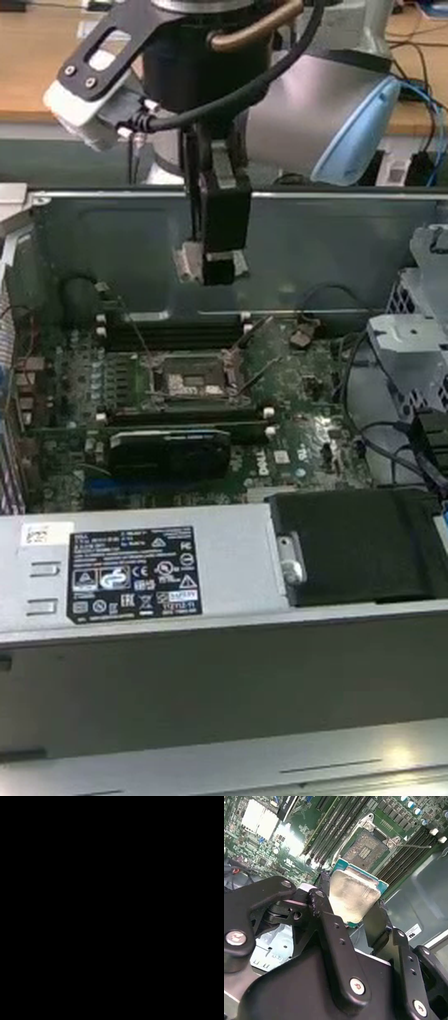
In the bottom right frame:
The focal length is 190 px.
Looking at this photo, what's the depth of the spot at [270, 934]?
About 33.5cm
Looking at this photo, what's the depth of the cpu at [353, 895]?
About 14.6cm
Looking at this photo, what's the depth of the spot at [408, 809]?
About 26.2cm
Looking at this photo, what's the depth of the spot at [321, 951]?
About 7.7cm
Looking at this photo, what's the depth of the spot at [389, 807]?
About 25.6cm
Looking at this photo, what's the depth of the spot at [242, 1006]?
About 5.0cm
